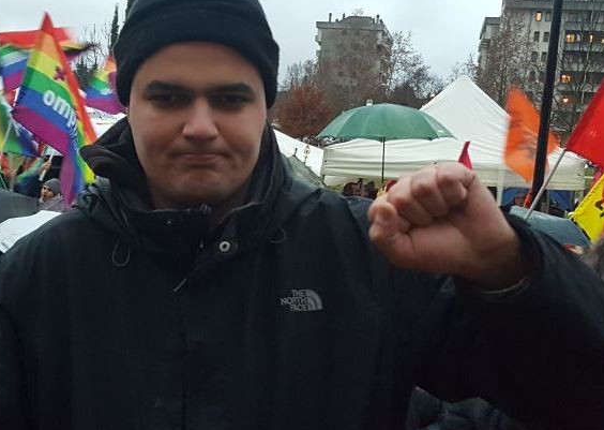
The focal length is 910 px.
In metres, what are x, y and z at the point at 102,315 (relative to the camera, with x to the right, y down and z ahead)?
(-0.37, 0.19, 1.69)

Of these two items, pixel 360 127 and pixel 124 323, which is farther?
pixel 360 127

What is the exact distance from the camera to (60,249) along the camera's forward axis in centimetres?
174

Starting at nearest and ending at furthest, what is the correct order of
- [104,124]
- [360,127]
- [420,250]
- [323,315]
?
1. [420,250]
2. [323,315]
3. [360,127]
4. [104,124]

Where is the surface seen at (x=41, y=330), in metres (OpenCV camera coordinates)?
(-0.49, 0.22, 1.70)

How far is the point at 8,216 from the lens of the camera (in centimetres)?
811

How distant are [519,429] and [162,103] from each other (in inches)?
92.2

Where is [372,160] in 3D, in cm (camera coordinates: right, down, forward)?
(110, -86, 1444)

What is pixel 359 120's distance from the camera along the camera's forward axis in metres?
12.8

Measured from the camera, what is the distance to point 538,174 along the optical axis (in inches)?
205

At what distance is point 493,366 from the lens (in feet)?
4.91

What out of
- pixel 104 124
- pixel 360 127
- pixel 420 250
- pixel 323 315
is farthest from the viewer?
pixel 104 124

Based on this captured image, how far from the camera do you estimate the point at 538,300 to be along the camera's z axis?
1.38 m

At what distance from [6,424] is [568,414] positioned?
1006 mm

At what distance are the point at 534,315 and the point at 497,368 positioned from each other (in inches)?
5.7

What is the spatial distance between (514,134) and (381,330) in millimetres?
5304

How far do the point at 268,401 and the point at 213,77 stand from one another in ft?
2.01

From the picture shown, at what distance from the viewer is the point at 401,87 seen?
62.3 metres

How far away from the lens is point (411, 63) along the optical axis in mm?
61099

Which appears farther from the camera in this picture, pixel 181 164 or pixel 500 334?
pixel 181 164

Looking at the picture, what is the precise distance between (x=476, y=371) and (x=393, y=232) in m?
0.33

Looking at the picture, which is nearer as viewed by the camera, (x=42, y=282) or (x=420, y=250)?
(x=420, y=250)

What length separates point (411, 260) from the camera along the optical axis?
4.53 feet
